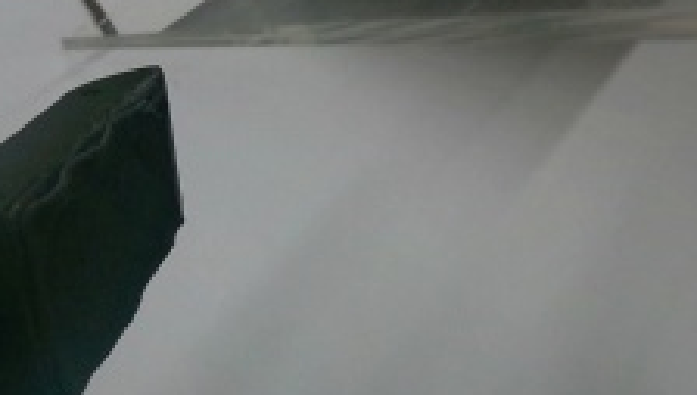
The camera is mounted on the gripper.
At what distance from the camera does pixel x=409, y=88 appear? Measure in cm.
23 centimetres.

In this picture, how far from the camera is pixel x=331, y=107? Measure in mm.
233 millimetres.

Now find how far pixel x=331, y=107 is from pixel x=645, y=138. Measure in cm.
10 centimetres.

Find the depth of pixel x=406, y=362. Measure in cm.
17 centimetres.

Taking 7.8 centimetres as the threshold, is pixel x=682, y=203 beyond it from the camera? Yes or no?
Yes.

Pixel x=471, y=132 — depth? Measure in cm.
21 centimetres.

